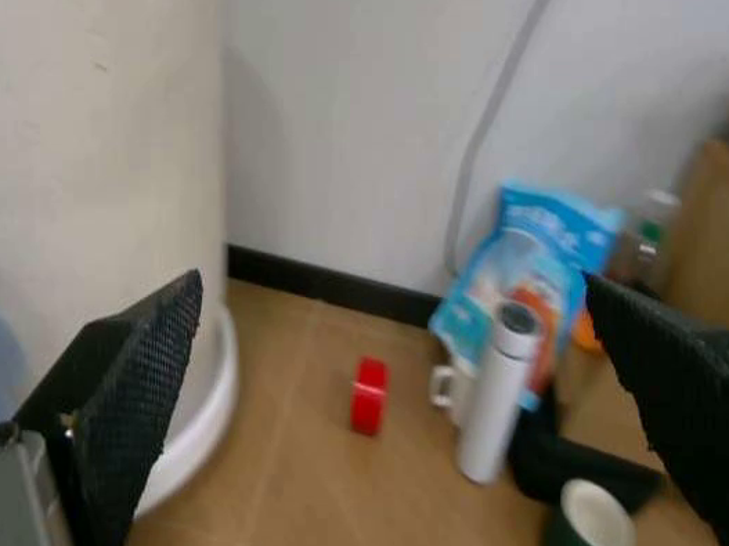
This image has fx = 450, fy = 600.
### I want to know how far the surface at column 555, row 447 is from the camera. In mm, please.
659 mm

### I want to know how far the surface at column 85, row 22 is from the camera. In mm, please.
336 mm

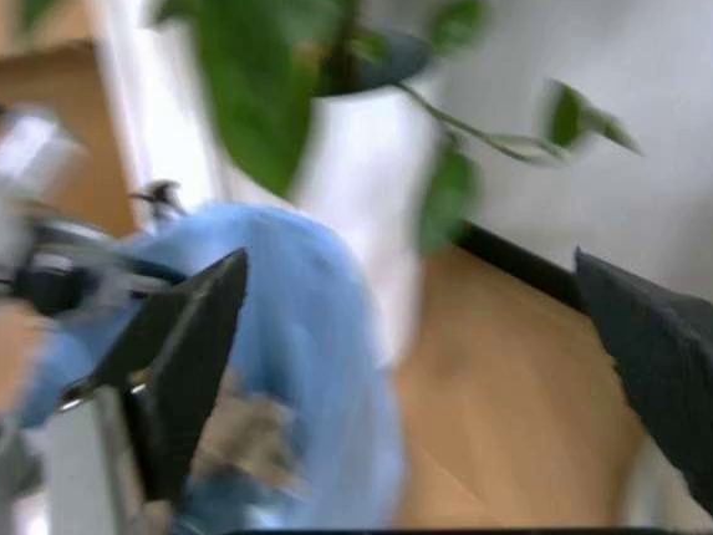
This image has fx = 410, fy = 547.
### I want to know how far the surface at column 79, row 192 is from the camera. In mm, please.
964 mm

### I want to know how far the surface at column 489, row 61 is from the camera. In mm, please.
847 mm

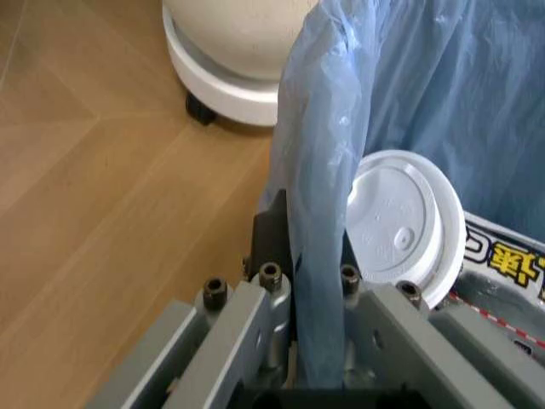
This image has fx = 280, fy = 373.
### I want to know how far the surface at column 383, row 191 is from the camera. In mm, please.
172 mm

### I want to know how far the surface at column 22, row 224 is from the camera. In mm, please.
475 mm

